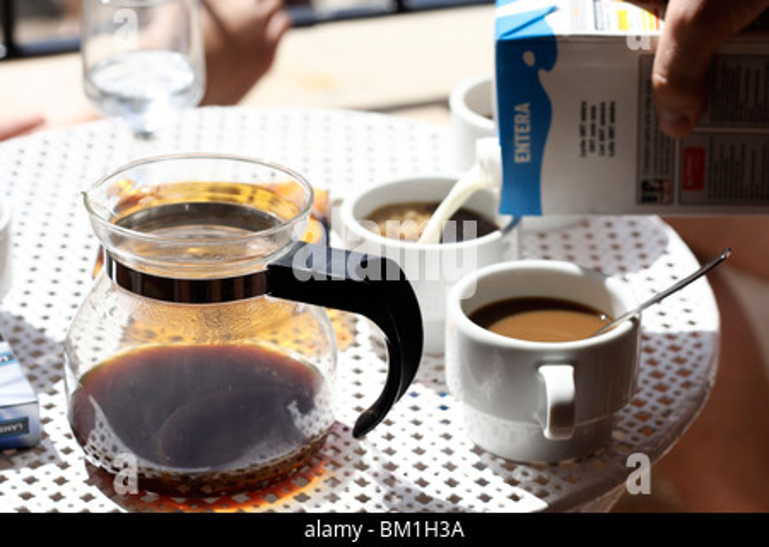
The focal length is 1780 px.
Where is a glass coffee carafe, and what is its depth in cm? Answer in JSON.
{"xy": [219, 325], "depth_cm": 76.9}
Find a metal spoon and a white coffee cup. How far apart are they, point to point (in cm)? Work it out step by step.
Metal spoon: pixel (665, 293), depth ≈ 80.9 cm
White coffee cup: pixel (540, 373), depth ≈ 77.2 cm
Gap across the image ≈ 6.9 cm
Depth gap = 80.9 - 77.2 = 3.7 cm
Distance = √(gap across the image² + depth gap²) = √(6.9² + 3.7²) = 7.8 cm
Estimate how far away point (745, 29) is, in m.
0.834
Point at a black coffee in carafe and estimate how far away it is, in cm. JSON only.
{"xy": [200, 414], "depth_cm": 75.8}
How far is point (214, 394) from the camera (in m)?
0.762
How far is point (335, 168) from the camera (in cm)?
104.5
